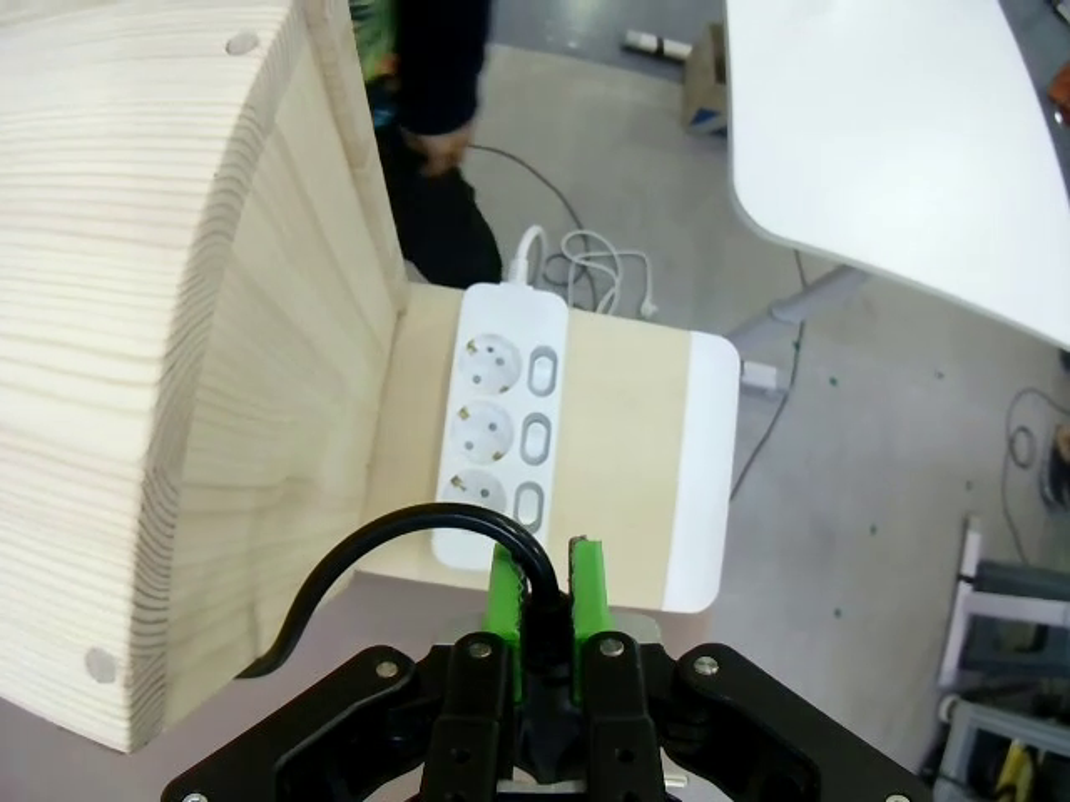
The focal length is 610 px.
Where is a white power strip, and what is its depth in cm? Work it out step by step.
Pixel: (504, 408)
Endpoints: (447, 405), (558, 416)
Size in the image = √((558 − 447)² + (416 − 405)²) = 112 px
True size ≈ 6.8 cm
Distance = focal length × true size / size in the image = 610 × 6.8 / 112 = 37.0 cm
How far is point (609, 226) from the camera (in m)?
1.428
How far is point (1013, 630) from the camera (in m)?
1.378
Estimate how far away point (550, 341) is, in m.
0.377
